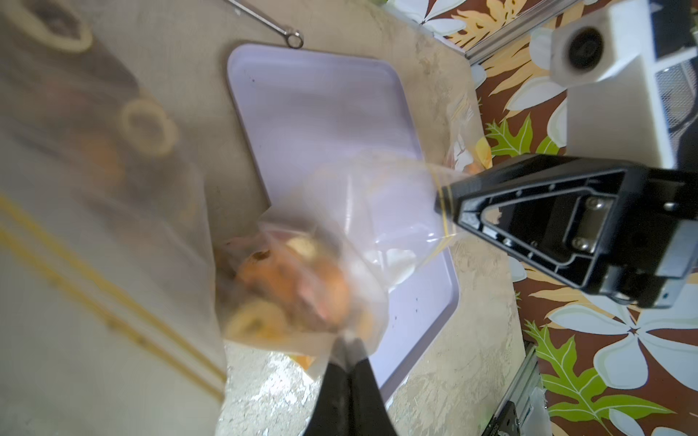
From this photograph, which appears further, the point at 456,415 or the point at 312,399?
the point at 456,415

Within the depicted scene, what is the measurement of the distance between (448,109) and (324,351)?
0.53m

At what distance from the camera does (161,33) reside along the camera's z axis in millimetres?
198

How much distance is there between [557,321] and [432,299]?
457mm

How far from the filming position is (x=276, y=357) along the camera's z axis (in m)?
0.22

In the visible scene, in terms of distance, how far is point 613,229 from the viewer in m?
0.13

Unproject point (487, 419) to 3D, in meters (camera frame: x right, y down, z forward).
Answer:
(0.255, 0.349, 0.445)

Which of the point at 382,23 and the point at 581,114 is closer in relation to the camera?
the point at 581,114

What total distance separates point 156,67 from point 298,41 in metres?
0.14

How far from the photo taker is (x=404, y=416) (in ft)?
1.04

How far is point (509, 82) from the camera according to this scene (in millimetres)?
617

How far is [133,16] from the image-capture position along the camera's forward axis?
0.19m

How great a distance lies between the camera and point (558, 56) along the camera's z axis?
149 mm

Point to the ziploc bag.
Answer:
(362, 211)

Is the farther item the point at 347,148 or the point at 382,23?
the point at 382,23

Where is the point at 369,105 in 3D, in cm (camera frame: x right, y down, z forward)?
(3.1, -14.4, 34.3)

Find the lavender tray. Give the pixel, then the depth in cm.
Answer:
[302,113], 27.0 cm

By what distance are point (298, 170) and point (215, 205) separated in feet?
0.29

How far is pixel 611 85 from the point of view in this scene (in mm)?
132
